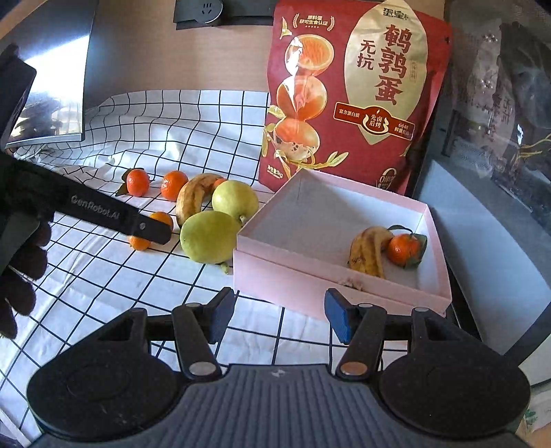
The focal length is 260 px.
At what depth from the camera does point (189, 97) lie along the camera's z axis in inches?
17.77

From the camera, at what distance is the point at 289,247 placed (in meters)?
0.31

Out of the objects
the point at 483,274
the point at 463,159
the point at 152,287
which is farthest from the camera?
the point at 463,159

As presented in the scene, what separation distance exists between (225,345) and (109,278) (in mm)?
153

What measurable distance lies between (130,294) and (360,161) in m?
0.34

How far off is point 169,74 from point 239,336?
51.3 cm

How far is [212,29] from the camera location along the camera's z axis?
0.37 m

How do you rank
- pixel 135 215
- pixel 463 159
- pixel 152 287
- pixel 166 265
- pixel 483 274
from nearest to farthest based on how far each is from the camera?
pixel 135 215
pixel 483 274
pixel 152 287
pixel 166 265
pixel 463 159

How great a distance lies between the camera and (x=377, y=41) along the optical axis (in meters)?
0.26

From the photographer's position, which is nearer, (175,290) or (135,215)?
(135,215)

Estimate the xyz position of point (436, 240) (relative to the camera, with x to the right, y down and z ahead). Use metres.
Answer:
(0.179, 0.008, 0.253)

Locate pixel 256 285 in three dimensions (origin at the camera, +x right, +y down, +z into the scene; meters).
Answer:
(-0.021, 0.048, 0.234)

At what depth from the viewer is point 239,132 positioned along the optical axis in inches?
18.80

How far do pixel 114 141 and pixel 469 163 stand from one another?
0.71 metres

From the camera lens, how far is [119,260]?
263 mm

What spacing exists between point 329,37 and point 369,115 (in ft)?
0.43

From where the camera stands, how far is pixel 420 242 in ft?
0.95

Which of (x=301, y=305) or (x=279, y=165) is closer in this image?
(x=301, y=305)

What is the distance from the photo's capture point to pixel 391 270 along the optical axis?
293mm

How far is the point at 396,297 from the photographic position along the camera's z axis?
189mm

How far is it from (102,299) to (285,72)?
0.38 metres

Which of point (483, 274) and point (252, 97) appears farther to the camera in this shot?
point (252, 97)

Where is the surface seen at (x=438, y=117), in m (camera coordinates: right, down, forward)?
(0.259, -0.188, 0.328)
